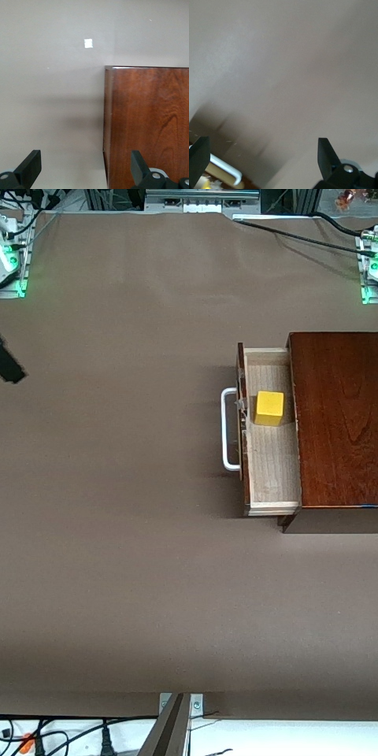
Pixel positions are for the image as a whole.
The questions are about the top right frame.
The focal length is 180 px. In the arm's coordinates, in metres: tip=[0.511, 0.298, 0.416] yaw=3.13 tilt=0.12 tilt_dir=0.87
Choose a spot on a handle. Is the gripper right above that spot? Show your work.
Handle: at (226, 167)
Where the gripper would land: (283, 66)
Offset right in the picture ≈ -0.145 m
Offset up in the picture ≈ -0.248 m
Picture right, in the arm's axes = (cos(yaw), sin(yaw)) = (cos(3.13), sin(3.13)) = (-1.000, 0.012)
Picture up, in the arm's axes = (-sin(yaw), cos(yaw)) = (-0.012, -1.000)
Move = offset right * picture right + offset up * picture up = -0.145 * (-1.000, 0.012) + (-0.248) * (-0.012, -1.000) = (0.148, 0.246) m
New position = tip + move = (0.511, 0.298) + (0.148, 0.246) = (0.659, 0.544) m
Distance to move = sqrt(0.148^2 + 0.246^2) = 0.287 m
Lined up (within 0.02 m)? 0.287 >= 0.02, so no
